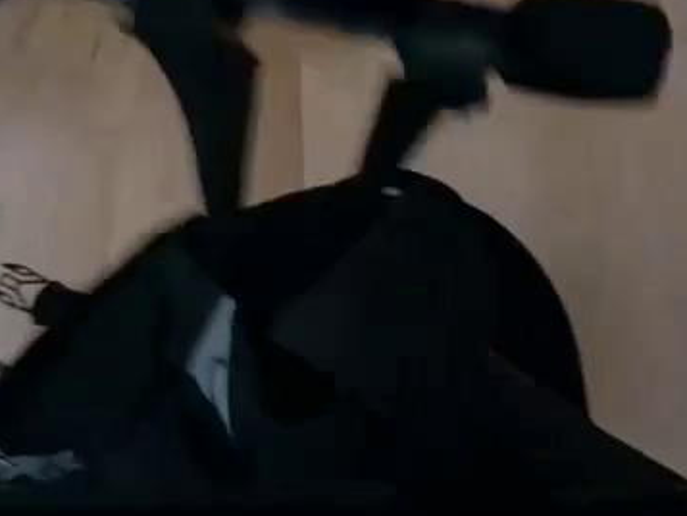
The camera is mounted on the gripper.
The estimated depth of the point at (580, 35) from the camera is 156 mm.
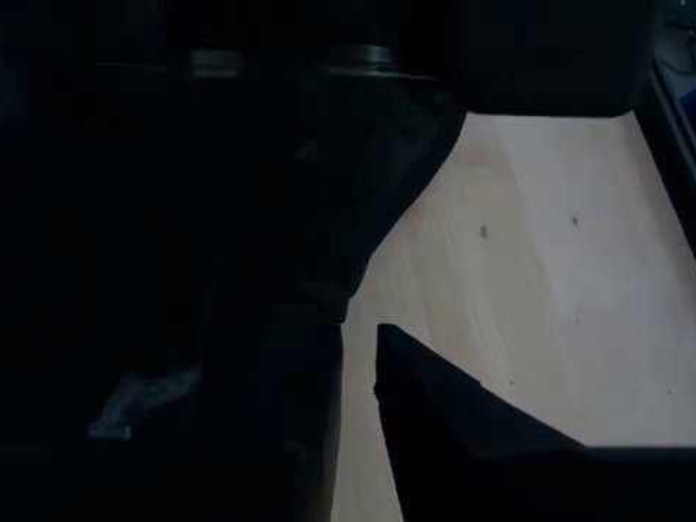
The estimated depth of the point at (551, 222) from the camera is 325 mm.
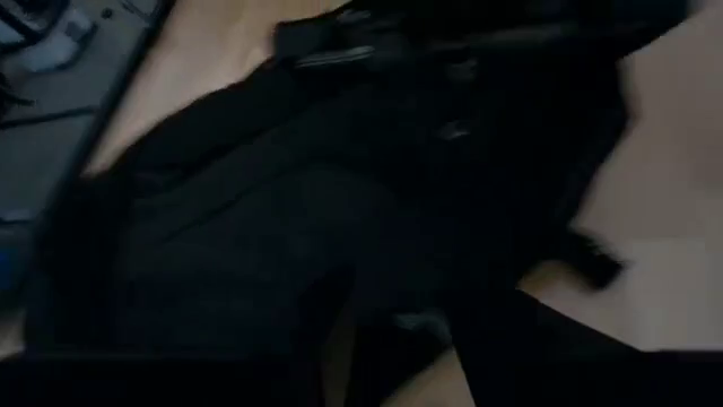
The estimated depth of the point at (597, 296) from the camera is 242 mm.
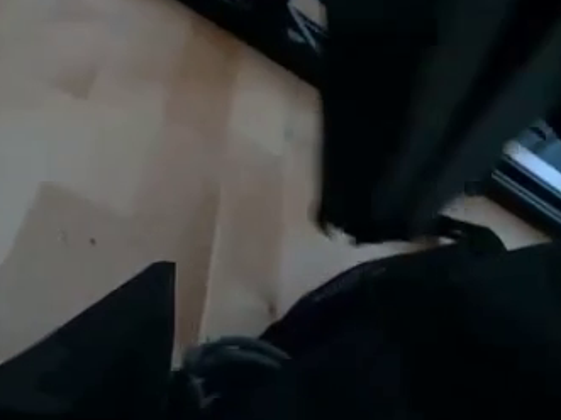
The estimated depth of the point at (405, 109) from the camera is 86 mm.
